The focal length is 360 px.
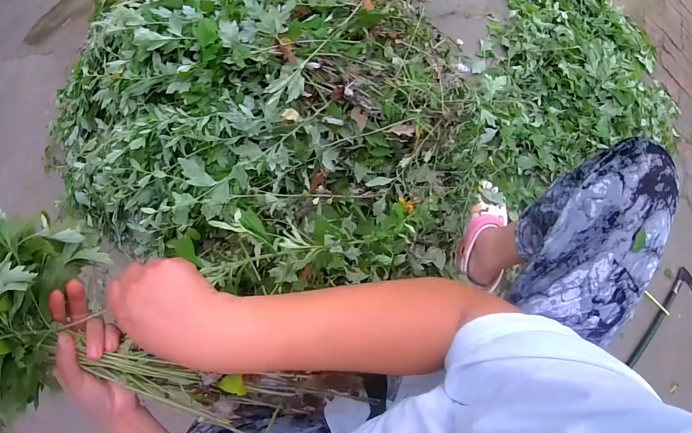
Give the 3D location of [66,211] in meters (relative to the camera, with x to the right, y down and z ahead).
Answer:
(-0.760, -0.031, 0.767)

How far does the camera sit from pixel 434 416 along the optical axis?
205 millimetres

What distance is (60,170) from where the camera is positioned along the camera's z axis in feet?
2.642

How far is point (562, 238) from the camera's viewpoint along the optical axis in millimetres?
395

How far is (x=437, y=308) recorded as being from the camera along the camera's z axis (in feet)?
0.822

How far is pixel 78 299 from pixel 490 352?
32.6cm

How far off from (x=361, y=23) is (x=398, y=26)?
0.174 metres

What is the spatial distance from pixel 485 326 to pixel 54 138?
114.4 cm

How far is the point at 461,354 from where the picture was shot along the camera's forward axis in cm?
23.5

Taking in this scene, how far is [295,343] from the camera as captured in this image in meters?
0.229

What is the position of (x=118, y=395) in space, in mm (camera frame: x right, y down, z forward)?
(-204, 158, 246)

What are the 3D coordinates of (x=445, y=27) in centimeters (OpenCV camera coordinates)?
(26.5, -50.1, 83.1)

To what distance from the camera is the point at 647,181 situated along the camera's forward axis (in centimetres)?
30.7

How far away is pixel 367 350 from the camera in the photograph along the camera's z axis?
239 mm

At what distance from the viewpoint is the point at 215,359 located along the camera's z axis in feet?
0.731

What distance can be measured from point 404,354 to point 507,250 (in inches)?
17.77

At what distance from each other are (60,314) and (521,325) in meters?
0.366
